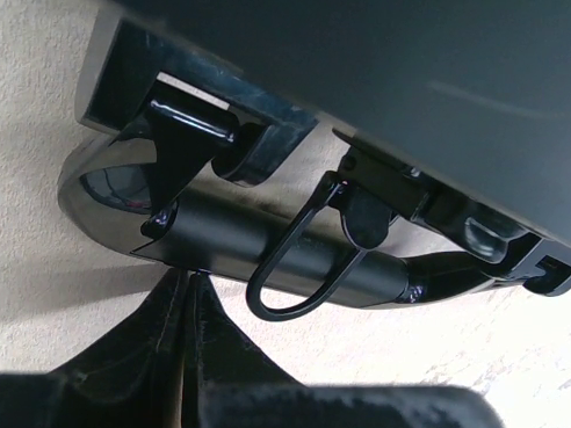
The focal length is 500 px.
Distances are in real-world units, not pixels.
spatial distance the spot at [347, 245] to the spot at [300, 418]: 11.7 cm.
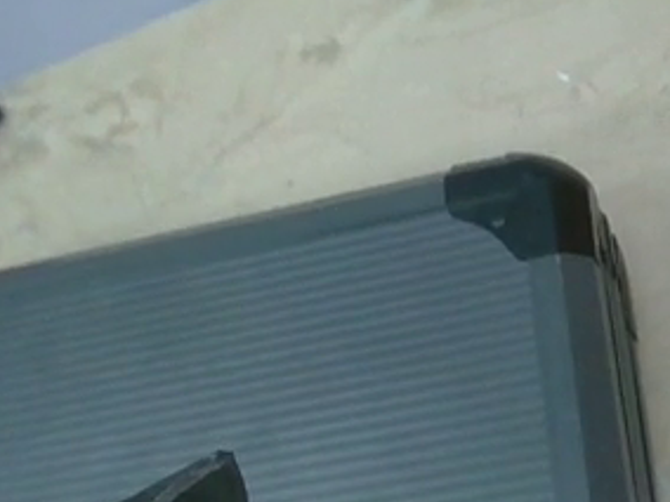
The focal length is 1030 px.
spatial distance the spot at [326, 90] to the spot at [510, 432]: 26.6 cm.
